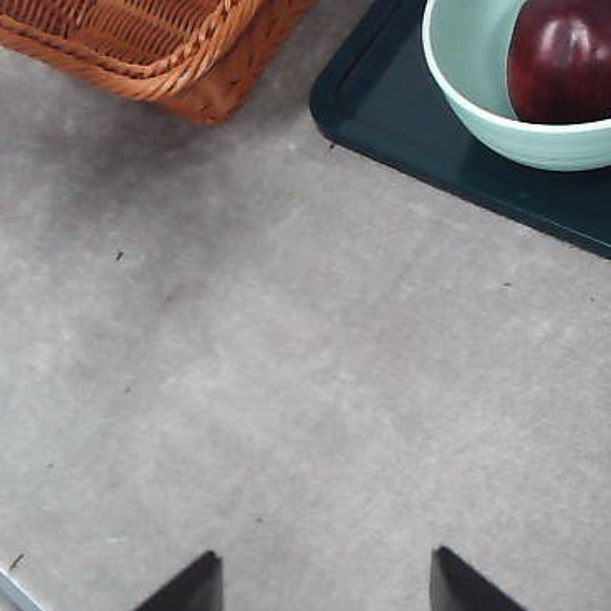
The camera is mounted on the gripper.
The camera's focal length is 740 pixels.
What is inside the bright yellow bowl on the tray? The bowl is pale green, not yellow; it holds a dark red fruit.
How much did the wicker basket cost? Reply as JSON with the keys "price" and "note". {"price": null, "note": "The price can't be told from the photo."}
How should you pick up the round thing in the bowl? Reach in from above and close the gripper gently around its sides so it isn't bruised.
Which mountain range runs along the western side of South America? The Andes run along the western side of South America.
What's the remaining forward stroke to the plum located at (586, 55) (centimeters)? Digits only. 19.8
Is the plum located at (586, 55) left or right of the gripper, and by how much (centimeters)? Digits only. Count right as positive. 9.6
